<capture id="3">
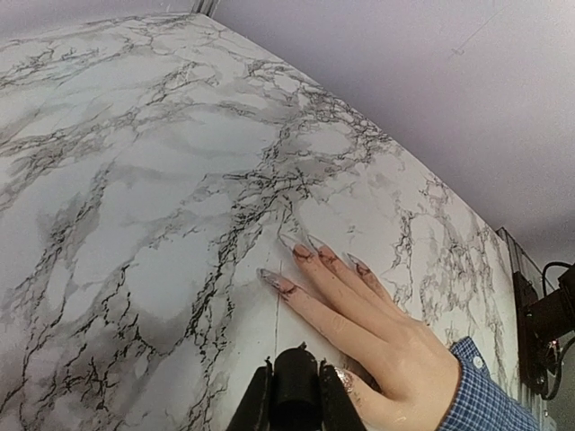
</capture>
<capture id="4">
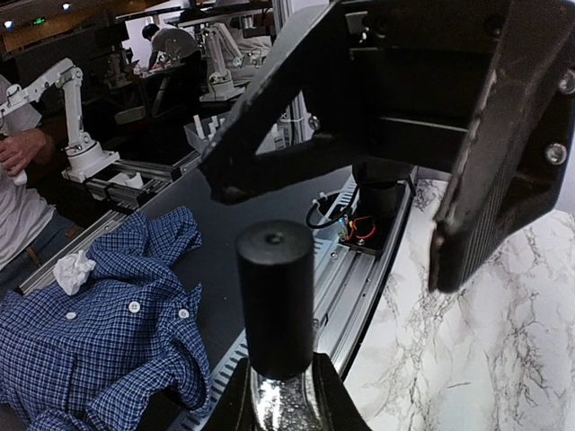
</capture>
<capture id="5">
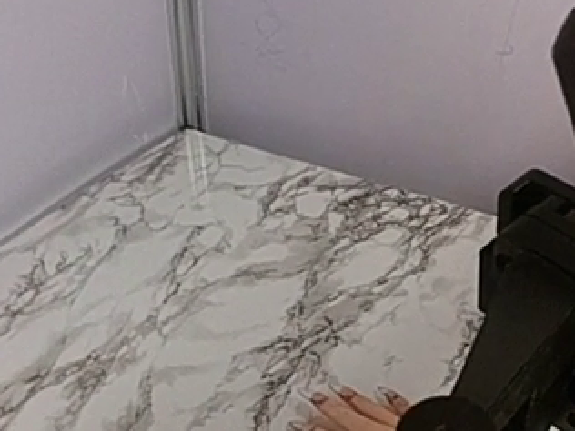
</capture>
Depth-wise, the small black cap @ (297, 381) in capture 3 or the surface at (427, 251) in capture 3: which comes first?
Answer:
small black cap @ (297, 381) in capture 3
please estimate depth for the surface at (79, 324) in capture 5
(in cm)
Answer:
55
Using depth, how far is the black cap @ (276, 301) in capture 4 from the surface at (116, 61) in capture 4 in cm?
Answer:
329
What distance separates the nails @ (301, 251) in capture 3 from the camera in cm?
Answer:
20
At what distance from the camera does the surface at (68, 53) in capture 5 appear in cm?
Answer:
70
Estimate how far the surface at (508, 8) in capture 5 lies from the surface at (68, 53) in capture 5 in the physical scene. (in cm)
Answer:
51
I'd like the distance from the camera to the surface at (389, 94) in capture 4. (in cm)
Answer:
11
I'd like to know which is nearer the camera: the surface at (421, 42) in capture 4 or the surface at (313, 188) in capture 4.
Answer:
surface at (421, 42) in capture 4
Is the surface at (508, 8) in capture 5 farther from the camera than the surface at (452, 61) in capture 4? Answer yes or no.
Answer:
Yes.
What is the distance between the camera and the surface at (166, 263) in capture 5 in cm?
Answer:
62
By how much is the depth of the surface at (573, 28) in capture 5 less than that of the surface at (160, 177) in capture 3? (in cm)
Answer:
13
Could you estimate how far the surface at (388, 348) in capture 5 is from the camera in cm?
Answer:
51
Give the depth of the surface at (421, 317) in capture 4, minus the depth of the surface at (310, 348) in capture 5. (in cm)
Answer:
-18
